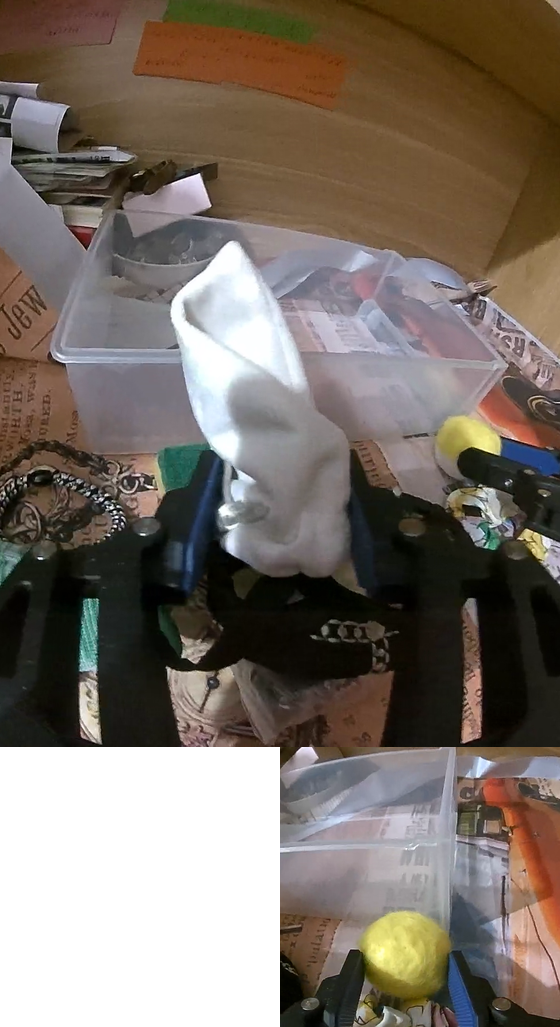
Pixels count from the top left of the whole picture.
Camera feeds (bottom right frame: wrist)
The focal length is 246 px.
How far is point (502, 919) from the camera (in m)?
0.159
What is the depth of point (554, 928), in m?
0.143
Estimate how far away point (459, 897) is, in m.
0.179
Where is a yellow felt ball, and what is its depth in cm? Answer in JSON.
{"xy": [404, 953], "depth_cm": 11.0}
